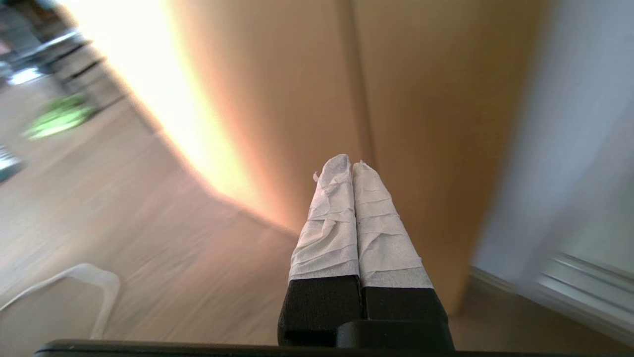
distance from camera to the tan wood panel located at <426, 109>?
A: 162 mm B: 650 mm C: 324 mm
Answer: C: 324 mm
What's nearer the camera in this picture, point <224, 106> or point <306, 101>?
A: point <306, 101> B: point <224, 106>
Answer: A: point <306, 101>
in the picture how much farther away point <278, 113> is than point <617, 109>
A: 239 mm B: 156 mm C: 67 mm D: 102 mm
Answer: B: 156 mm
Could you estimate how far point <293, 203> is from the camera?
A: 449 mm B: 752 mm
Answer: B: 752 mm
What is the distance between the camera and point <209, 328>?
A: 1798 mm B: 825 mm
Answer: B: 825 mm
How far is point <317, 98> from me, looking through this camera?
A: 411 mm B: 963 mm C: 1473 mm D: 629 mm
Answer: A: 411 mm
Tell me the distance between point <278, 113> and point <617, 109>.
A: 674 mm B: 408 mm
Answer: B: 408 mm
how far is the tan wood panel located at <426, 109> from point <306, 101> in real life
A: 101 mm B: 166 mm
Answer: B: 166 mm
